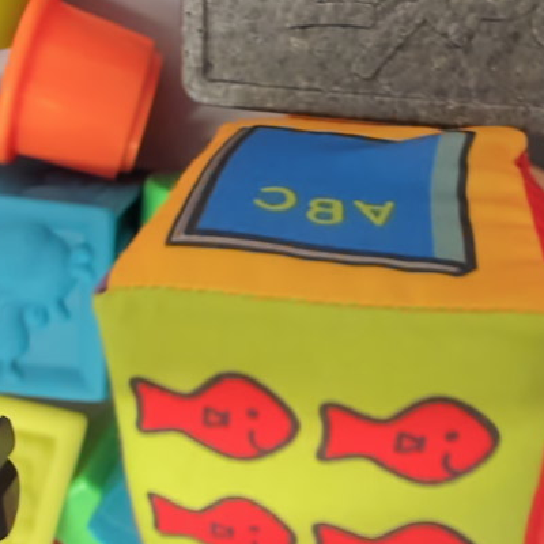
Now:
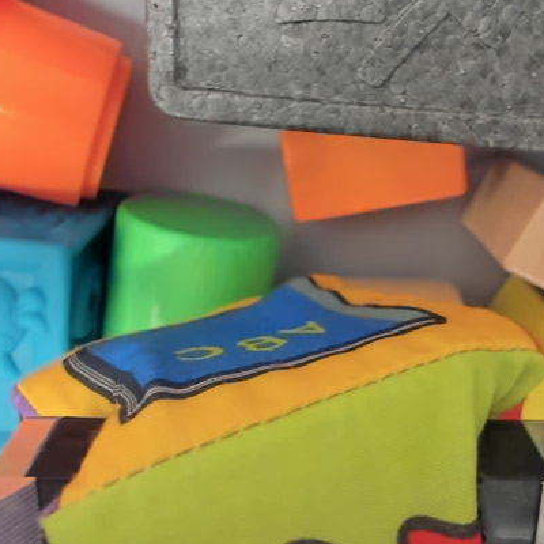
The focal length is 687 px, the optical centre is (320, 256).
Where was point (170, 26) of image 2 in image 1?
[200, 30]
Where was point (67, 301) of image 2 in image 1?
[111, 255]
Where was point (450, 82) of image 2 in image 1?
[427, 75]
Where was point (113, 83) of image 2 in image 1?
[148, 75]
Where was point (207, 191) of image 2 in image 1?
hidden
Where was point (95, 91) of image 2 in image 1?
[134, 81]
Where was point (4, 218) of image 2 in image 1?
[56, 187]
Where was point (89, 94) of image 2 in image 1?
[129, 84]
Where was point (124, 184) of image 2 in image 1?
[150, 163]
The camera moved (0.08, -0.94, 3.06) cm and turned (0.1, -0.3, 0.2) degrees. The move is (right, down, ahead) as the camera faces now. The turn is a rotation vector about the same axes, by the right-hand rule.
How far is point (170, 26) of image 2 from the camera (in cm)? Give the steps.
Match in image 1: (200, 30)
Lens distortion: small
With the camera's turn undone = (200, 30) rotated by (-0.1, 0.3, -0.2) degrees = (203, 32)
Parallax in x = 203 - 170 = 33 px
Pixels from centre = 203 - 320 = -117 px
Depth = (focal length * move right - pixels from centre * move ahead) / parallax = (687 * 0.08 - (-117) * 3.06) / 33 = (54.96 - (-358.02)) / 33 = 412.98 / 33 = 12.5 cm
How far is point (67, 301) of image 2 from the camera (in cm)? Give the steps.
Match in image 1: (111, 255)
Lens distortion: small
With the camera's turn undone = (111, 255) rotated by (-0.1, 0.3, -0.2) degrees = (115, 257)
Parallax in x = 115 - 67 = 48 px
Pixels from centre = 115 - 320 = -205 px
Depth = (focal length * move right - pixels from centre * move ahead) / parallax = (687 * 0.08 - (-205) * 3.06) / 48 = (54.96 - (-627.3)) / 48 = 682.26 / 48 = 14.2 cm
